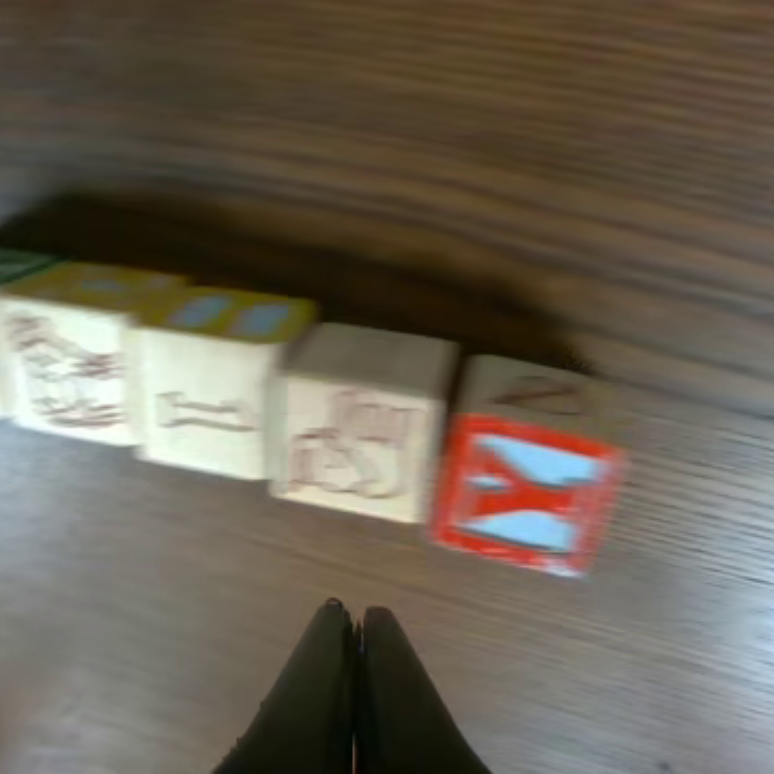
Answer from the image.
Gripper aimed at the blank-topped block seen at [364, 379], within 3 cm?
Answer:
yes
